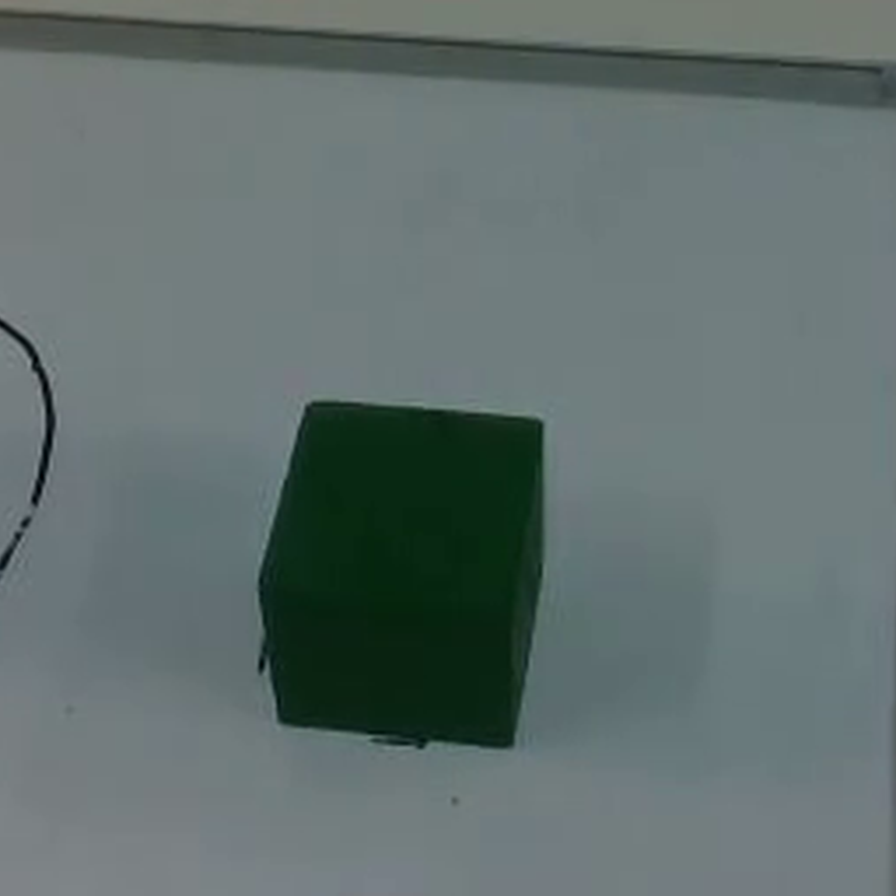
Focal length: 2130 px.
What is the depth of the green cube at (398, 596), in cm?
42.9
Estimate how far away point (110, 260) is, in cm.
53.0
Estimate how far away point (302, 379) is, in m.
0.501
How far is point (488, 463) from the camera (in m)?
0.412
